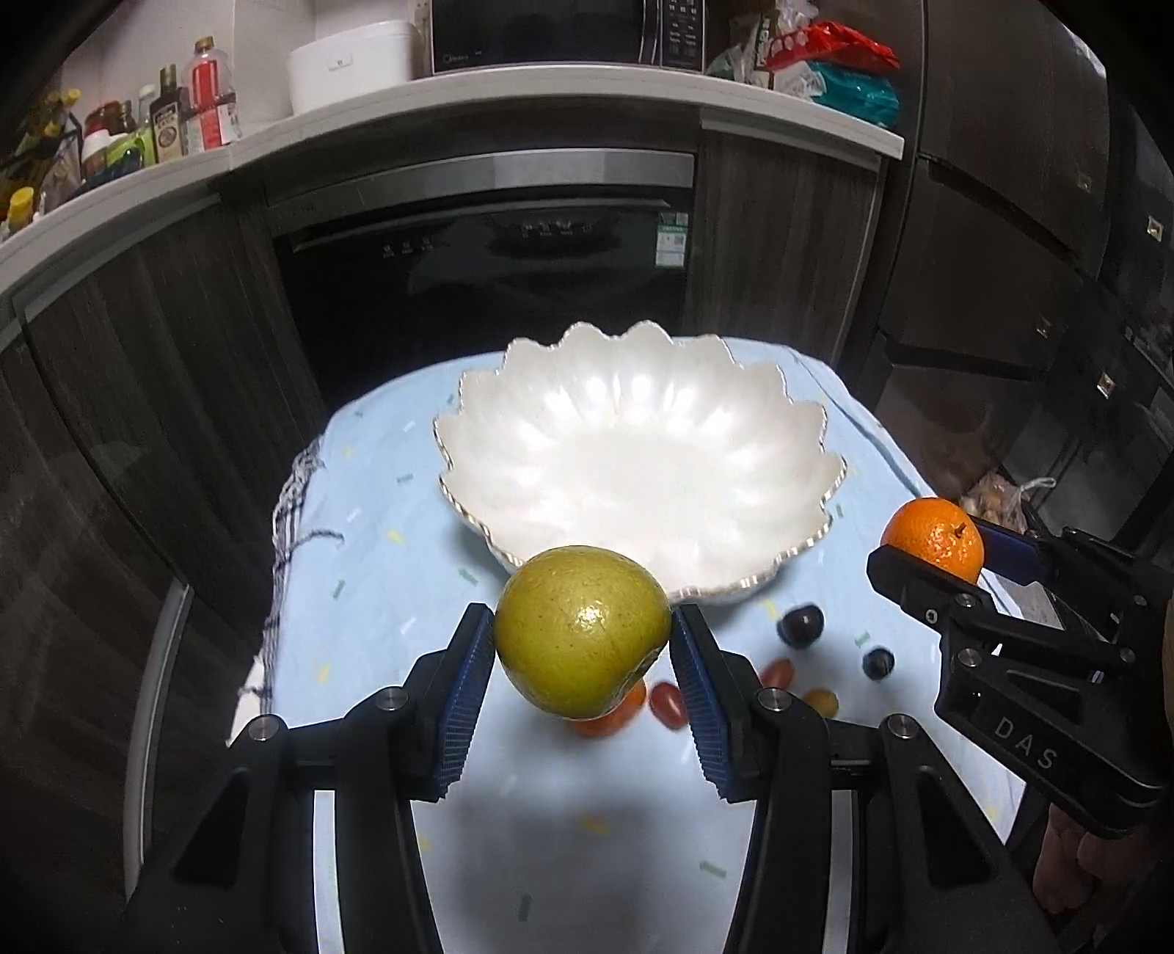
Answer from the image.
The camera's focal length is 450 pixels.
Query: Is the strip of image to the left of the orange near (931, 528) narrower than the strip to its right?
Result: no
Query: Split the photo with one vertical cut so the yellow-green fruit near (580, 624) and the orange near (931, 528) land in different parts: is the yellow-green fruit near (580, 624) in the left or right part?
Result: left
